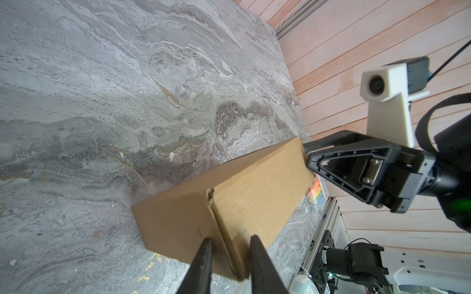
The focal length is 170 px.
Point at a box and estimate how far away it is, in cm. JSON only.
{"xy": [239, 201], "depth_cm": 9.7}
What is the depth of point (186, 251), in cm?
11.8
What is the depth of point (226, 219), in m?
0.086
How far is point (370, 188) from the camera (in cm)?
17.8
